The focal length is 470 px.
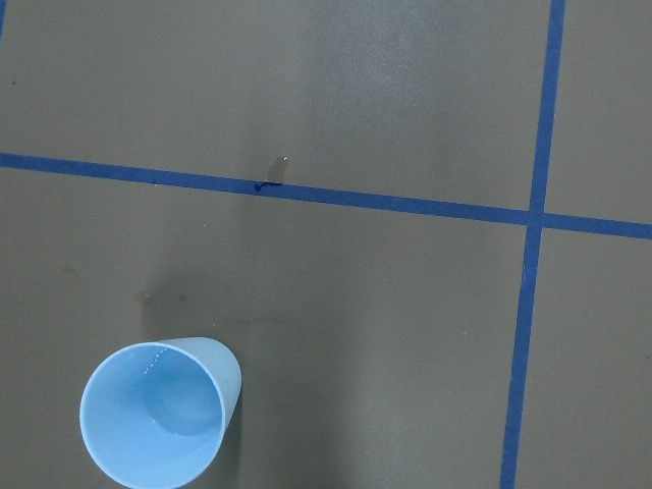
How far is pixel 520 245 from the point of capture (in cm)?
32.0

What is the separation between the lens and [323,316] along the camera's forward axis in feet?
1.06

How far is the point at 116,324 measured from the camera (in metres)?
0.33

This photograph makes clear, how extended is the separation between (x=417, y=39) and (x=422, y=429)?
26.9 centimetres

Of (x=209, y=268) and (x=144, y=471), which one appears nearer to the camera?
(x=144, y=471)

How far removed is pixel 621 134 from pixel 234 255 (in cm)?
27.8

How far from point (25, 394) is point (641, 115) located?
0.47 metres

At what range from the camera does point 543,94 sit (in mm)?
322

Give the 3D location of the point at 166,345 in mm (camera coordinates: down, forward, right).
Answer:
(54, 248, -84)

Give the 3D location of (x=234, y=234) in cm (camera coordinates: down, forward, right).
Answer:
(-0.6, 32.9, -6.4)

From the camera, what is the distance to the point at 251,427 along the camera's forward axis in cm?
32.5

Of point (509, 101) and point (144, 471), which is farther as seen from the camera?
point (509, 101)

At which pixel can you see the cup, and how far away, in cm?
[153,423], 30.3 cm

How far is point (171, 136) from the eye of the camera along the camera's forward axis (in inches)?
13.11

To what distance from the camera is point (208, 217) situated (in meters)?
0.33

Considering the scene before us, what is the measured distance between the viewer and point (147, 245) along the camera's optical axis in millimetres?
331

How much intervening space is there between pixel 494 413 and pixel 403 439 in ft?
0.21
